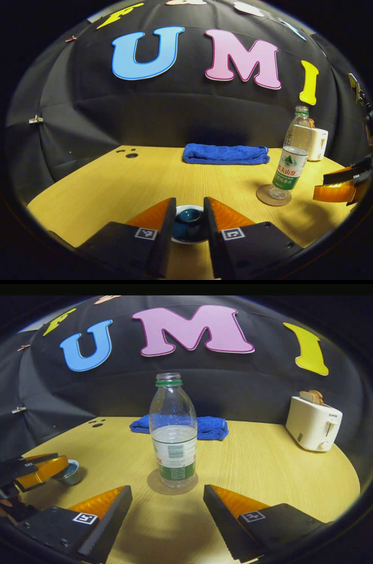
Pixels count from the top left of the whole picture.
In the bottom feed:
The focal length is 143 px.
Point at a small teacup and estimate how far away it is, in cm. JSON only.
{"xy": [72, 475], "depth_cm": 25.8}
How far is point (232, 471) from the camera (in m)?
0.280
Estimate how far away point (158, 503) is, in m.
0.227
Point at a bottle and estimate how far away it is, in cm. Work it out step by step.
Location: (172, 438)
Endpoints: (149, 432), (197, 432)
Span in the image = 197 - 149 = 48 px
Physical span ≈ 6.7 cm
Distance from the camera = focal length × physical span / span in the image = 143 × 6.7 / 48 = 20.0 cm
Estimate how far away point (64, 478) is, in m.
0.244
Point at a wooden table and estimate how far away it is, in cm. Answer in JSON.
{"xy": [259, 464], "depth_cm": 28.2}
